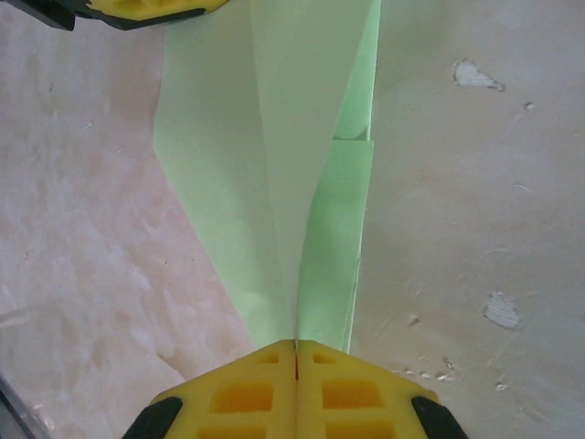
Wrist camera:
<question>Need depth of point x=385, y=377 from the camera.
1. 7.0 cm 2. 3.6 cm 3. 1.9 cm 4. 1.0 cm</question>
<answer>1. 7.0 cm</answer>
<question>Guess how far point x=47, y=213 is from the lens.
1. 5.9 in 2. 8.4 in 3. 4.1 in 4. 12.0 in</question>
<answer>2. 8.4 in</answer>
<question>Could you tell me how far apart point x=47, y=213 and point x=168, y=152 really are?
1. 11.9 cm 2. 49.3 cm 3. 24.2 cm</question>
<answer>1. 11.9 cm</answer>
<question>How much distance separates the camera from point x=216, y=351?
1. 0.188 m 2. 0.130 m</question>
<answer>2. 0.130 m</answer>
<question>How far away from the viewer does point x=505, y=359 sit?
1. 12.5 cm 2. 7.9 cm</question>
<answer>2. 7.9 cm</answer>
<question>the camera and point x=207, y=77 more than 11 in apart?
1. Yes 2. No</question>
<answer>2. No</answer>
